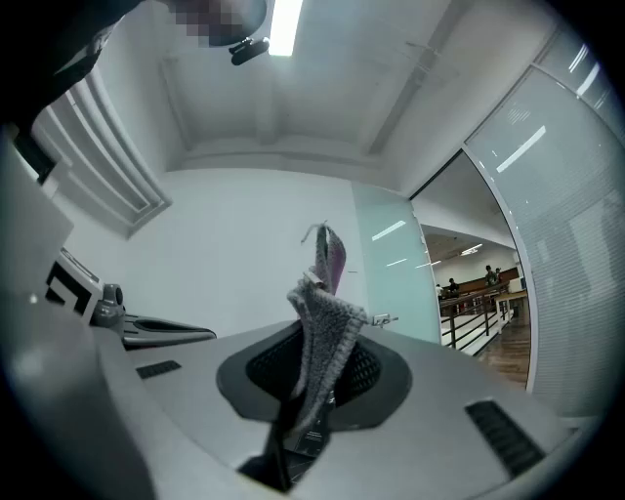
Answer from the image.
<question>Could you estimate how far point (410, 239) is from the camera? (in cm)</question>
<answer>I'd say 146.6 cm.</answer>
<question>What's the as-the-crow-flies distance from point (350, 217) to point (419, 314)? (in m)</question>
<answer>Around 1.188 m.</answer>
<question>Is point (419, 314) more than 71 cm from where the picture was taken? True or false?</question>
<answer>true</answer>
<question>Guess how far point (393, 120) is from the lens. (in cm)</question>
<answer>Around 170.2 cm.</answer>
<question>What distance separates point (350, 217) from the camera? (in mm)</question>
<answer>Close to 1444 mm.</answer>
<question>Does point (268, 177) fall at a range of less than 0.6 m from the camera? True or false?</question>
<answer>false</answer>
